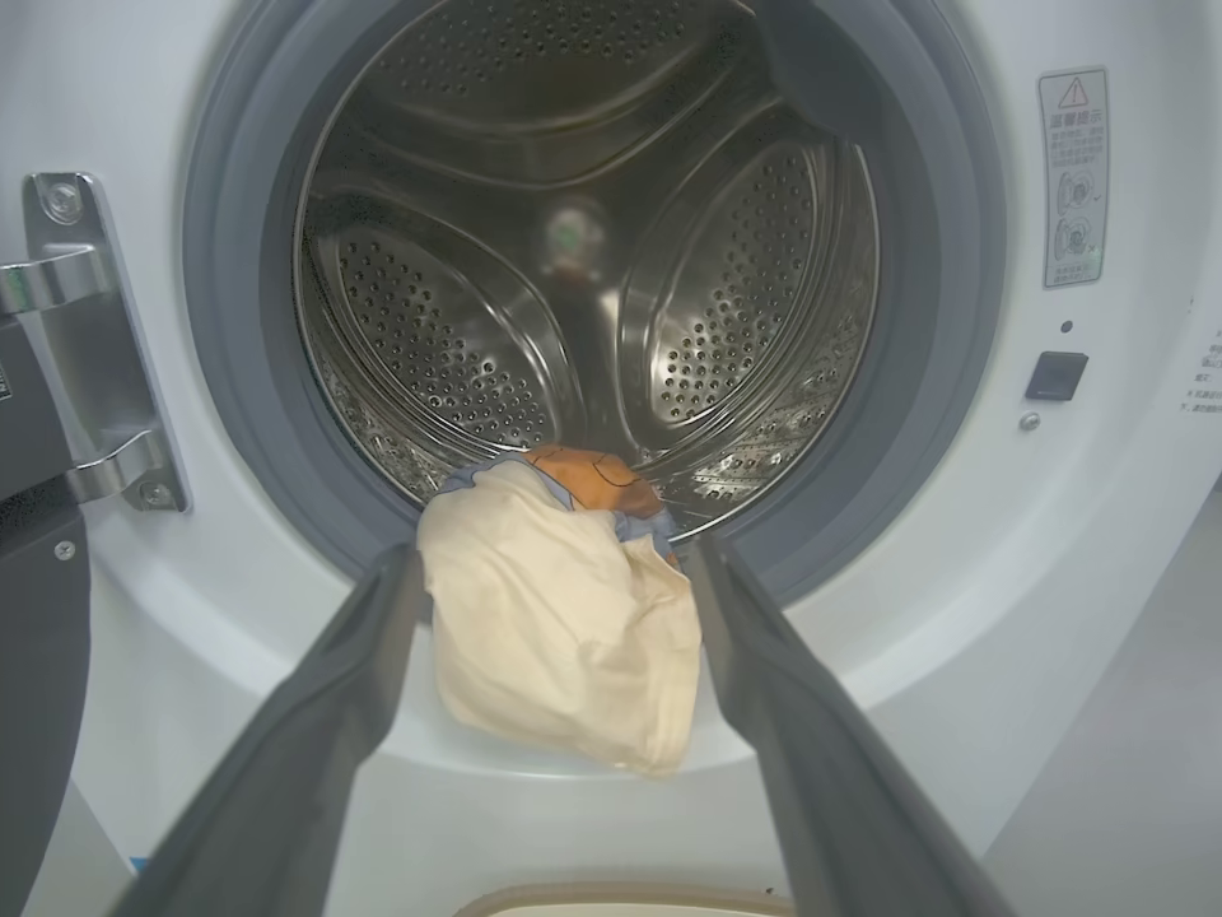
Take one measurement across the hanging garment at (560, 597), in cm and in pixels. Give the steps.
True span ~ 18.9 cm
Edges: (540, 446), (582, 754)
Apparent span = sqrt((582 - 540)**2 + (754 - 446)**2) = 311 px
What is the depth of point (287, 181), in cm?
23.5
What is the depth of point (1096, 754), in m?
0.660
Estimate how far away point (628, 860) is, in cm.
40.9
